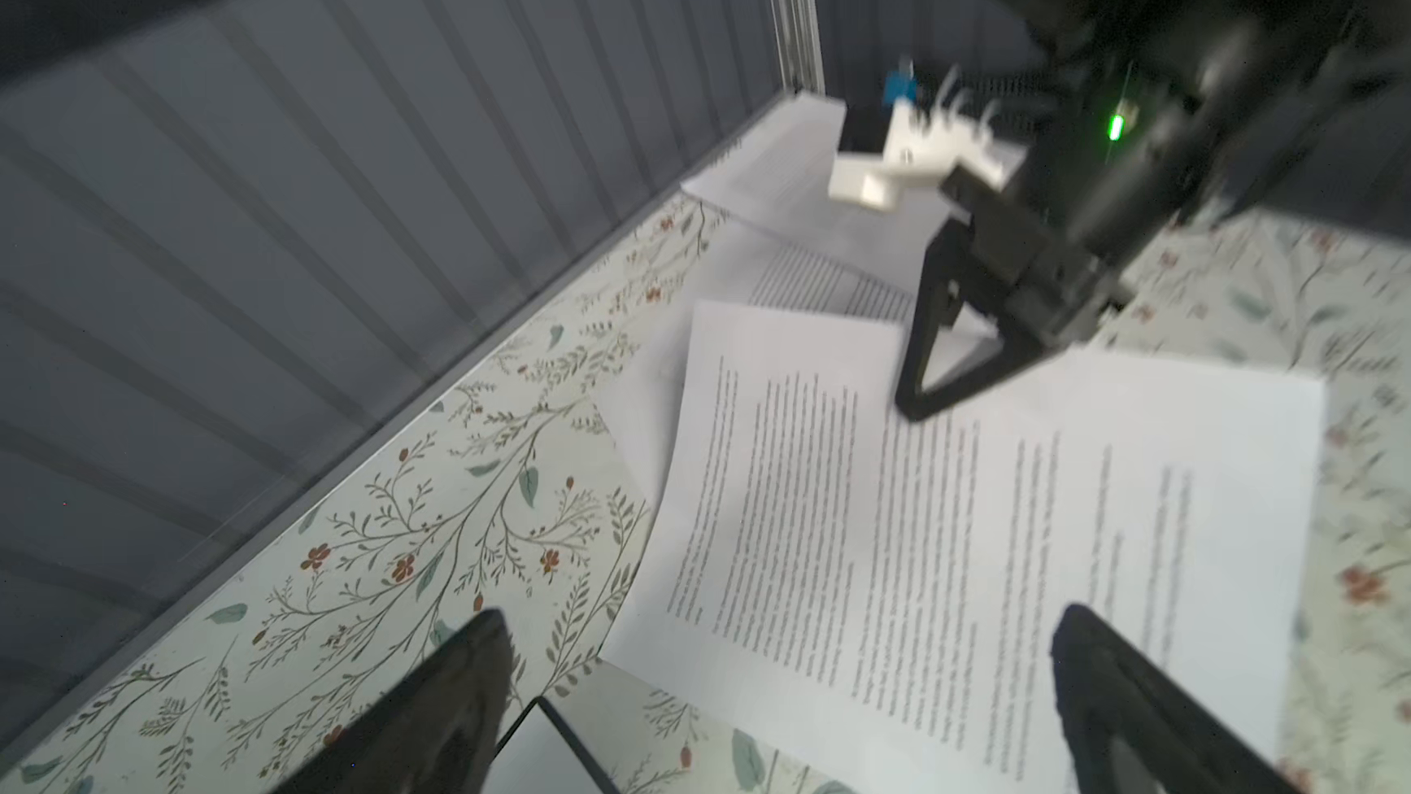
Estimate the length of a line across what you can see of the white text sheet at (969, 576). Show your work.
Physical span ≈ 31.0 cm
Opposite edges: (652, 537), (1294, 616)
Span in pixels = √((1294 - 652)² + (616 - 537)²) = 647 px
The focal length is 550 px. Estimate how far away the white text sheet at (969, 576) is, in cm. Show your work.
Distance = focal length · physical span / span in pixels = 550 · 31.0 / 647 = 26.4 cm
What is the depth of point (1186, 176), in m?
0.19
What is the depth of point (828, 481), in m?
0.30
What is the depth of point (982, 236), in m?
0.20
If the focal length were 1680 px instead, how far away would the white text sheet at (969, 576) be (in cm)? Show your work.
Distance = focal length · physical span / span in pixels = 1680 · 31.0 / 647 = 80.5 cm
